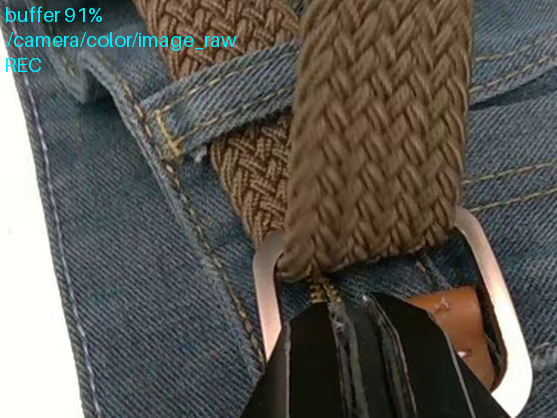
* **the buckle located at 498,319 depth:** 3.7 in
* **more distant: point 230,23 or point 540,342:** point 230,23
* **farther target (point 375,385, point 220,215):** point 220,215
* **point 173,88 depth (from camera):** 4.7 in
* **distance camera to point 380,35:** 3.5 in
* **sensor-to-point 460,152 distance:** 3.9 in
